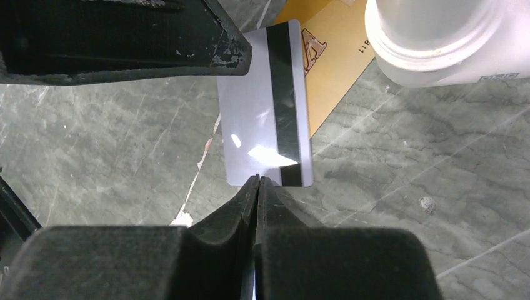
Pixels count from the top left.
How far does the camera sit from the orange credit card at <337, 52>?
Depth: 13.1 centimeters.
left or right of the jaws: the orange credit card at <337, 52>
My answer: right.
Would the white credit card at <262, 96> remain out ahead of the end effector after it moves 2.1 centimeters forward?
yes
